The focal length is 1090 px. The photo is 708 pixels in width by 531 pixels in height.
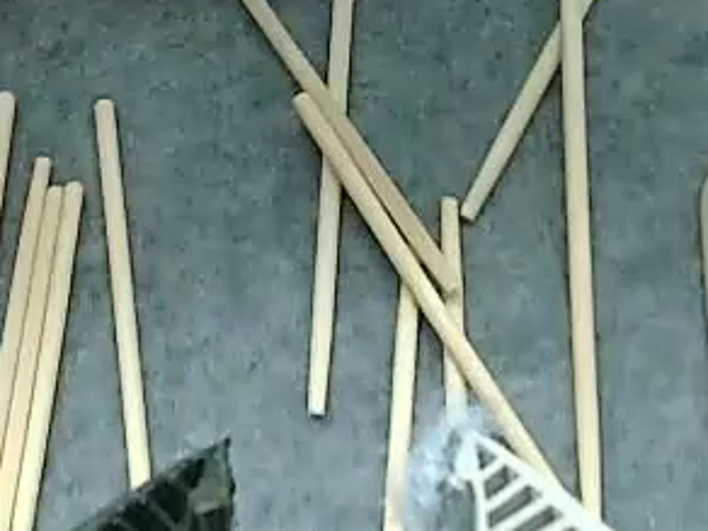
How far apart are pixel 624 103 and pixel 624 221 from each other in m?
0.033

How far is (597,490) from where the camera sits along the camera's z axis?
0.273m

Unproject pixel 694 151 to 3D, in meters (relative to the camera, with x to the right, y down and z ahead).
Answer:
(0.089, -0.029, 0.293)

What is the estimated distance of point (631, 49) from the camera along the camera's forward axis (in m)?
0.301

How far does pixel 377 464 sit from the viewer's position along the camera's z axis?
280 millimetres

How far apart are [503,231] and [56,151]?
12.6 cm

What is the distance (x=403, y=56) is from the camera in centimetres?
30.5

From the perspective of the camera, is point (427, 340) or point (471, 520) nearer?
point (471, 520)

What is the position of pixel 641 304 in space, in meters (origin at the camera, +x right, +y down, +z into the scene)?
(0.073, 0.010, 0.285)

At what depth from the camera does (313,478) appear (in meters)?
0.280

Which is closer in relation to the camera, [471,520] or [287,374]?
[471,520]

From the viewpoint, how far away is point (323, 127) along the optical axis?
0.299 meters

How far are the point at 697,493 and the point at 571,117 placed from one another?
102mm

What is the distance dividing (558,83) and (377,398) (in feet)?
0.320

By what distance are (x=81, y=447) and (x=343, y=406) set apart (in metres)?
0.071

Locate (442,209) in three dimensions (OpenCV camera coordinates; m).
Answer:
(0.023, -0.015, 0.293)

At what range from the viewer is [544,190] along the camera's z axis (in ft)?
0.963

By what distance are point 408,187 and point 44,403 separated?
0.113 metres

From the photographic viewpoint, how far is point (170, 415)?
286 millimetres

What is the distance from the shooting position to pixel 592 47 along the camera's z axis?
0.302m

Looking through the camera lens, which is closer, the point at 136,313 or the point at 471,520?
the point at 471,520
